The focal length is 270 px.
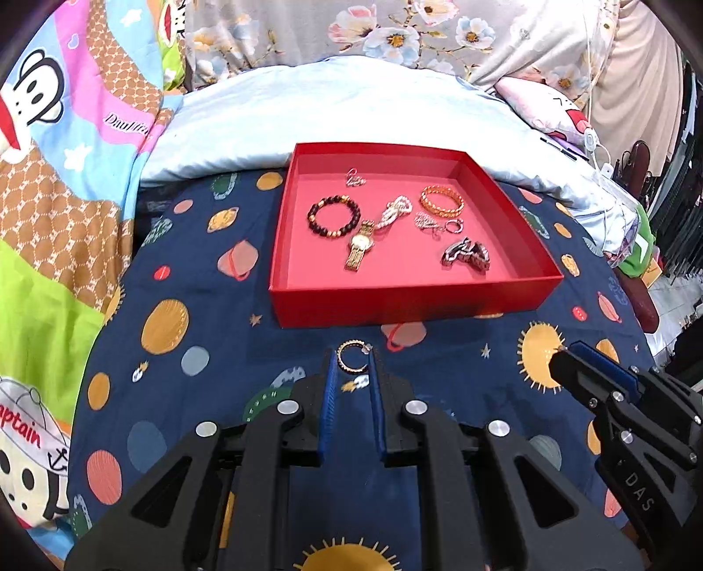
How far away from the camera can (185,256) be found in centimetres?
24.3

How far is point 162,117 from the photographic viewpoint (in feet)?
1.27

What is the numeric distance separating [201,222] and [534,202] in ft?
1.57

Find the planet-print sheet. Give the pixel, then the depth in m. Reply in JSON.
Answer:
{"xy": [184, 281], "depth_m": 0.223}

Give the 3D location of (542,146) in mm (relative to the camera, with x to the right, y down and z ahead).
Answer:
(519, -379, 527)

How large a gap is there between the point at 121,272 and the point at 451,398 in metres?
0.39

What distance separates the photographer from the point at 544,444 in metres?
0.14

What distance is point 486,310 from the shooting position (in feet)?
0.68

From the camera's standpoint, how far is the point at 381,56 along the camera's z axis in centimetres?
76.8

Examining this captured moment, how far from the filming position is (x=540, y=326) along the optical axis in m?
0.21

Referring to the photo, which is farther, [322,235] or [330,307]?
[322,235]

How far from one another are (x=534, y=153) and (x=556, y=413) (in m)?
0.55

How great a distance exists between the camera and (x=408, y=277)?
23.9cm

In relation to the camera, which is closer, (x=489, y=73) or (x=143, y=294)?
(x=143, y=294)

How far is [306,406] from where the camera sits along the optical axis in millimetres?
82

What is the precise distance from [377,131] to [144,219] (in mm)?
449

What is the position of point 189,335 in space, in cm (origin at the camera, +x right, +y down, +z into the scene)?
(-13.2, 4.1, 18.9)

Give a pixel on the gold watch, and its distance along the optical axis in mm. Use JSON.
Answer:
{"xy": [360, 248], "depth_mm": 248}

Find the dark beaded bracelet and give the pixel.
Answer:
(334,219)

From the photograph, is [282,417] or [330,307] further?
[330,307]

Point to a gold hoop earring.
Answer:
[347, 371]

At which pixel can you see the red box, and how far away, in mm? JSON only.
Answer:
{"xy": [409, 303], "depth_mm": 185}
